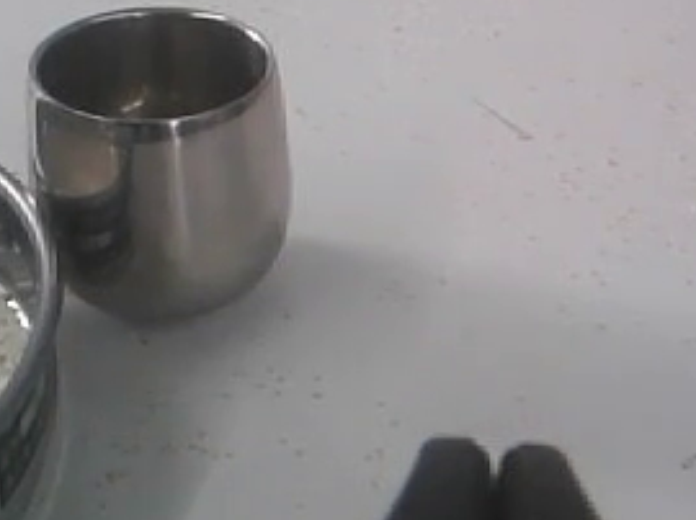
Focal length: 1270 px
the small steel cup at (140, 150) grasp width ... 7.5 cm
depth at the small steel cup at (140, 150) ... 35.4 cm
